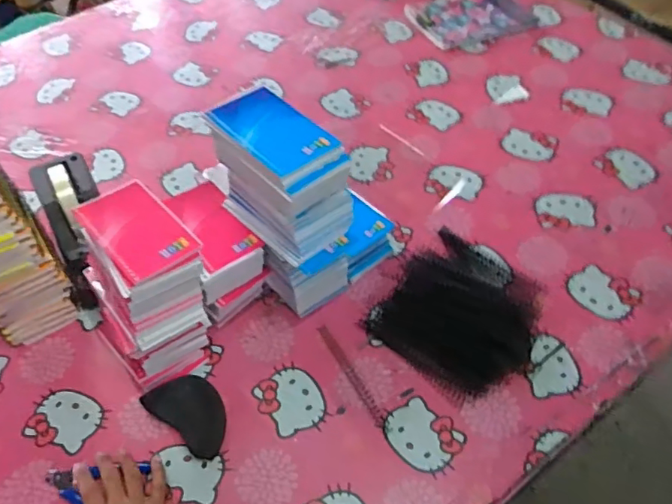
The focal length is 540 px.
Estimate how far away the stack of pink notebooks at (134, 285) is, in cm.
62.4
